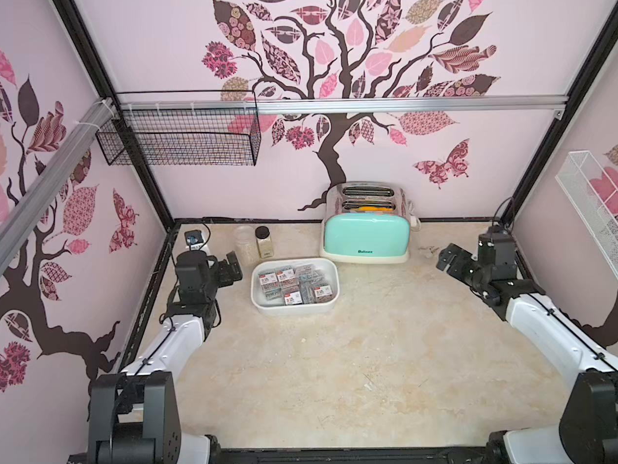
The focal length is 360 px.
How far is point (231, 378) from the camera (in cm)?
89.2
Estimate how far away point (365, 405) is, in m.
0.846
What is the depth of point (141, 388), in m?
0.464
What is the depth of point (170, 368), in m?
0.506
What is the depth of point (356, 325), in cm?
97.6
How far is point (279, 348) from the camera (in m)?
0.947
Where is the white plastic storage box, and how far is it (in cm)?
(291, 286), 101.4 cm
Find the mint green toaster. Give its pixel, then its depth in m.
(367, 222), 0.995 m
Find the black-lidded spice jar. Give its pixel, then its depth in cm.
(265, 250), 109.8 cm
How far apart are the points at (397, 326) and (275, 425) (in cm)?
40.4
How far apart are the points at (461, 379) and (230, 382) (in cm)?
57.4
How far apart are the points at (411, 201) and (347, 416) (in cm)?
70.0
